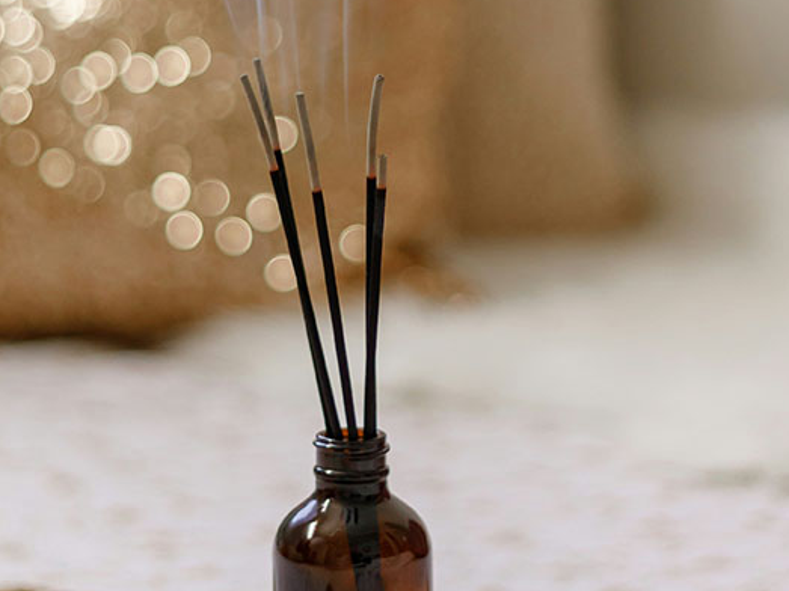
Depth of the burning incense stick seen at (293, 238) from the viewer? Report lengths in cm.
approximately 85.9 centimeters
